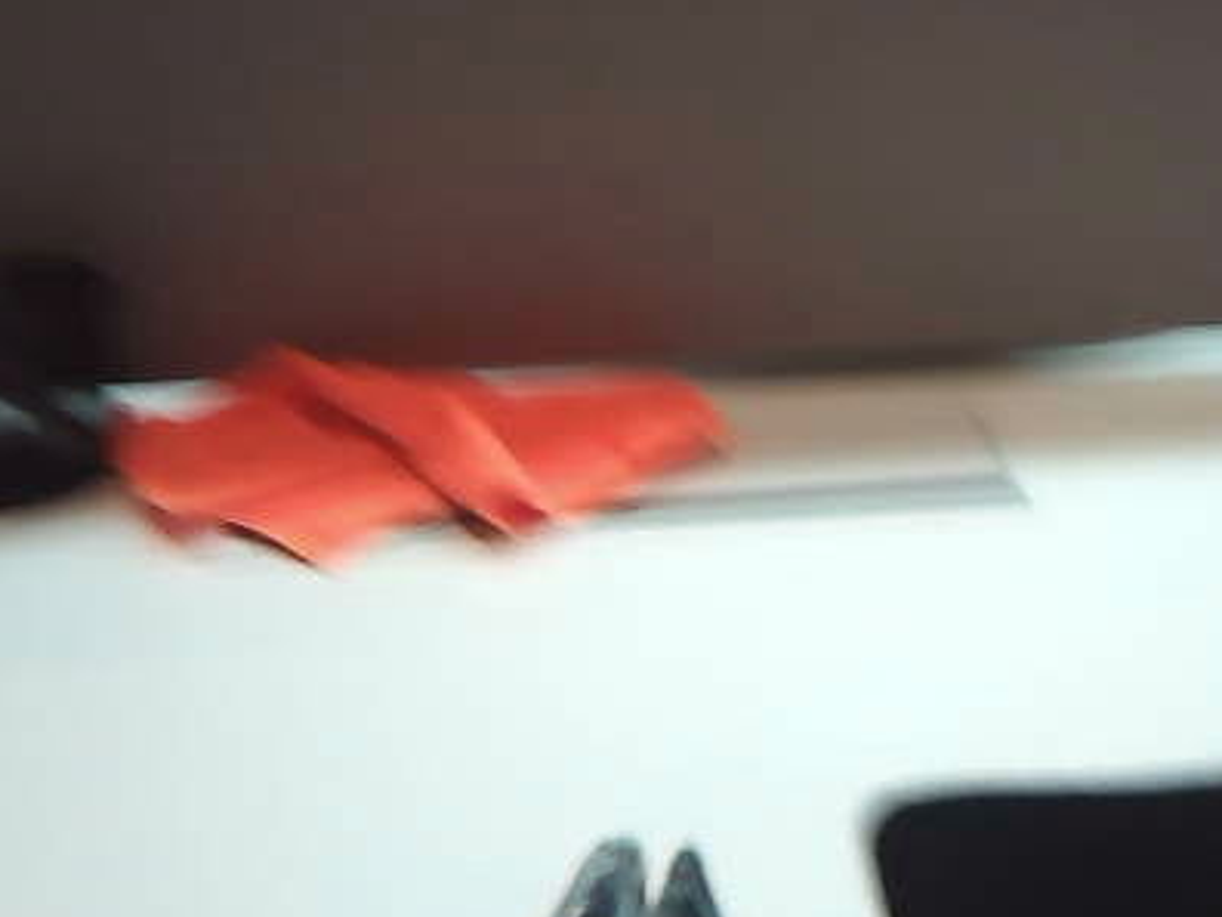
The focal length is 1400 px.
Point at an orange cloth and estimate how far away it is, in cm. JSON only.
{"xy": [319, 458], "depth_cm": 70.0}
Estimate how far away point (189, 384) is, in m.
0.752
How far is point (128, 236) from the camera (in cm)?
71.0
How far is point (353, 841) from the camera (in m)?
0.477
